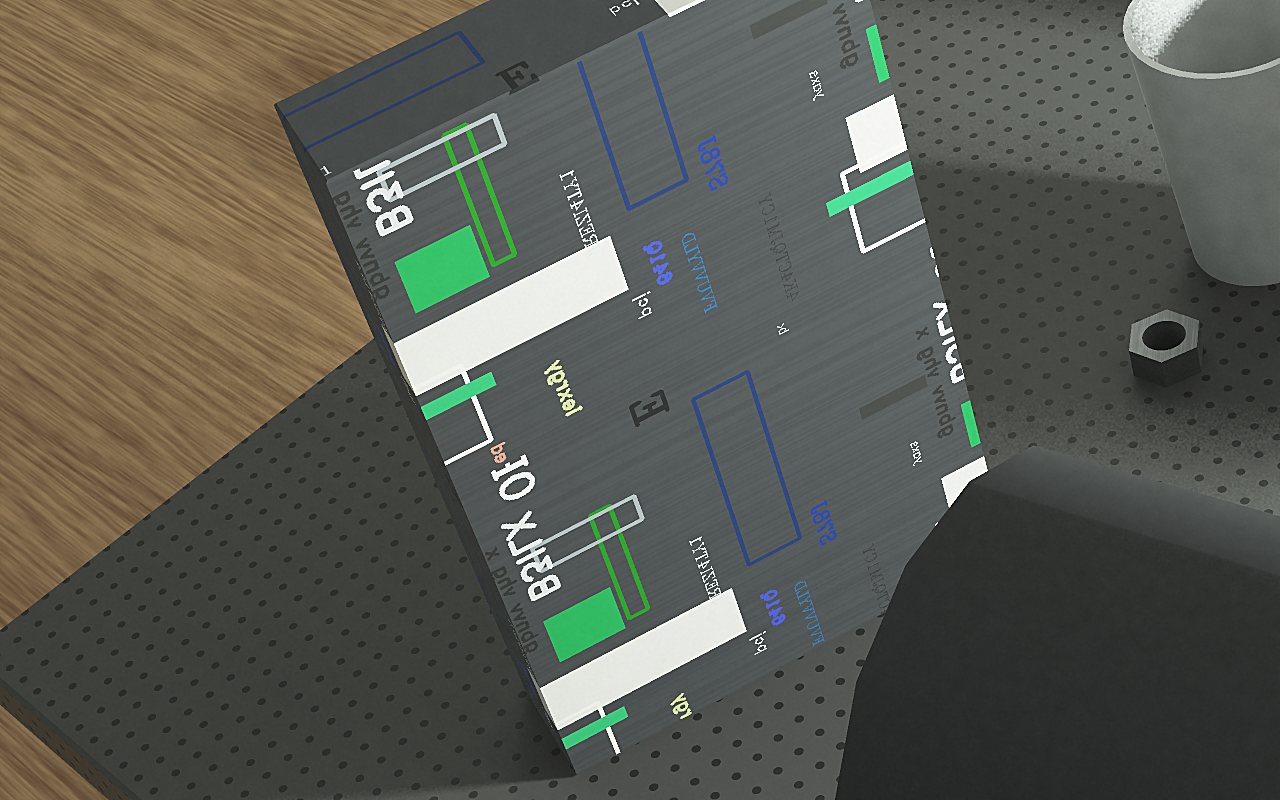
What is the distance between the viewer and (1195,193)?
110.5cm

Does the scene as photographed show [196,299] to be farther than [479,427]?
Yes

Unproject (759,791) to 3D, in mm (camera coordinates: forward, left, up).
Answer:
(1011, -42, -136)

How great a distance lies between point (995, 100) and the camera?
4.127 ft

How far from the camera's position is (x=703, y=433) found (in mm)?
971

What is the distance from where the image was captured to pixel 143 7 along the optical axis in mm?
3142

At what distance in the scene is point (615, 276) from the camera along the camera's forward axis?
3.015 ft

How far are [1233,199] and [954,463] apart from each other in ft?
0.541

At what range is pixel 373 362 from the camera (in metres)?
1.237

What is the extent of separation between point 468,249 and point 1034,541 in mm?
451

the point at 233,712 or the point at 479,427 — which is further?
the point at 233,712

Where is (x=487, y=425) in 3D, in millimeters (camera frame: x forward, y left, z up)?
(931, 49, -8)

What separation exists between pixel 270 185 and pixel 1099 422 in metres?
1.834

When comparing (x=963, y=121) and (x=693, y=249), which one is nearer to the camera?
(x=693, y=249)

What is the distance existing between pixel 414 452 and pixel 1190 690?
0.777 m

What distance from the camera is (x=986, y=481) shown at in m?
0.472

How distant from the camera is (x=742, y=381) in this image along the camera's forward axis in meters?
0.965
